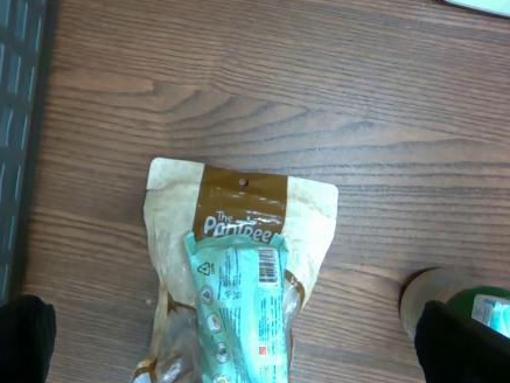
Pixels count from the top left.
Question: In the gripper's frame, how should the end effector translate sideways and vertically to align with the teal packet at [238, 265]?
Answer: 0.6 cm to the right, then 9.6 cm down.

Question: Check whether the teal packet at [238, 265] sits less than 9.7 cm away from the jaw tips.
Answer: Nope.

